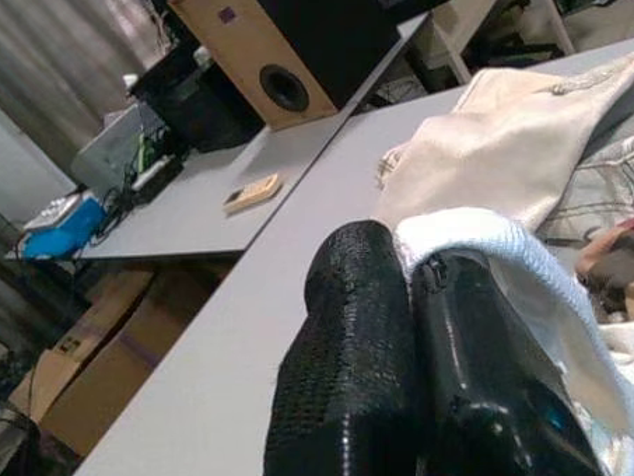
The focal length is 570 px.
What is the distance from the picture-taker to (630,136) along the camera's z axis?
386 millimetres

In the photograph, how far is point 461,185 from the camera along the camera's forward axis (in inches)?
18.87

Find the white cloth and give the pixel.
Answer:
(514, 275)

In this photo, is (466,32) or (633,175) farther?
(466,32)

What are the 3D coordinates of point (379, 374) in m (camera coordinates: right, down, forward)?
(0.007, 0.015, 0.062)

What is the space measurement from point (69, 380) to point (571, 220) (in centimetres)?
112.0

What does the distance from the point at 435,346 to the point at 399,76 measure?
116.2 cm

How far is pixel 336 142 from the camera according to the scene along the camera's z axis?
900 mm

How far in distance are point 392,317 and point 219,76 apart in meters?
1.13

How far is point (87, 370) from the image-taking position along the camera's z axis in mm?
1239

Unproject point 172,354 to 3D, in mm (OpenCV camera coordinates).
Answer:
(-184, 149, 745)

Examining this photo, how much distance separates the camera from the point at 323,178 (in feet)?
2.77

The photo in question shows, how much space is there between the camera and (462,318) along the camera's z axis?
6.7 centimetres

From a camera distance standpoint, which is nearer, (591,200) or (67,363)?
(591,200)

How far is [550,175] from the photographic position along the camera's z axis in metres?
0.42

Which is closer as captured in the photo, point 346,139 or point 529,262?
point 529,262

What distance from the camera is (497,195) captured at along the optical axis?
1.507 feet
